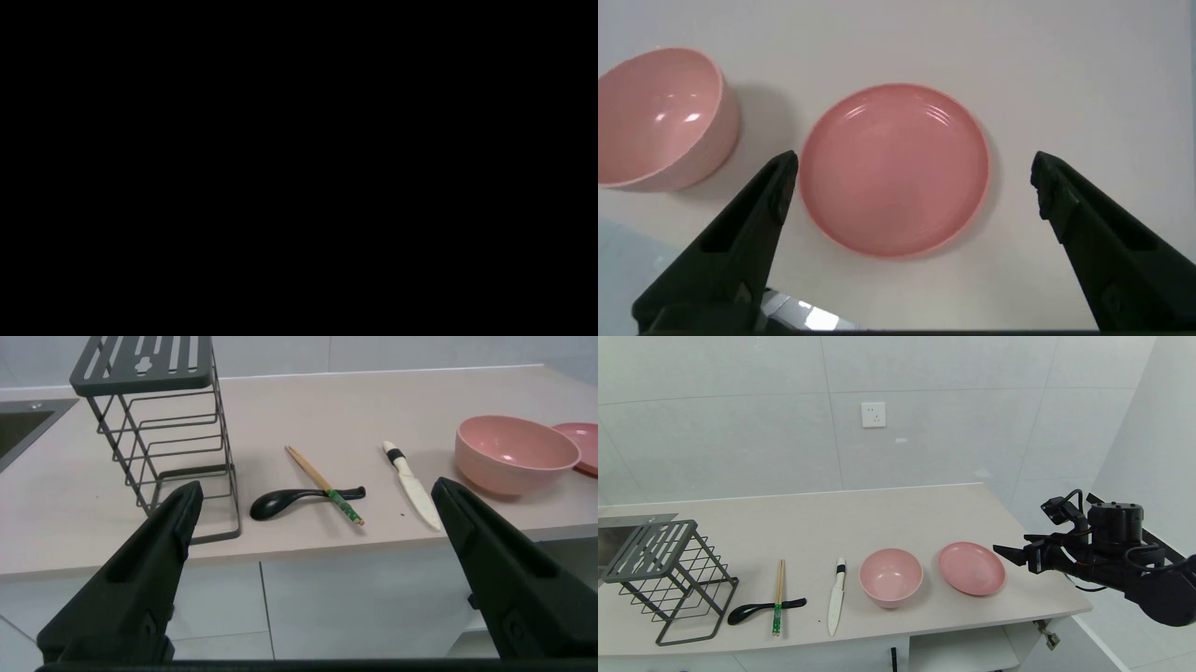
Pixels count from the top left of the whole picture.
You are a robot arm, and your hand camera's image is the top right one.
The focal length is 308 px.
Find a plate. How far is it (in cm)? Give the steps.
Position in the image: (892, 168)
Edge pixels: (893, 83), (893, 257)
Size in pixels = 257 - 83 = 174 px
Physical size ≈ 16.2 cm
Depth = focal length * physical size / size in pixels = 308 * 16.2 / 174 = 28.7 cm
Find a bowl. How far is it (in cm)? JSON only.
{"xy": [659, 118], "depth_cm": 32.2}
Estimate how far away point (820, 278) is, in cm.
25.1
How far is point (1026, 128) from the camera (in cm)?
28.2
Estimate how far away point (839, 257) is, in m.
0.256
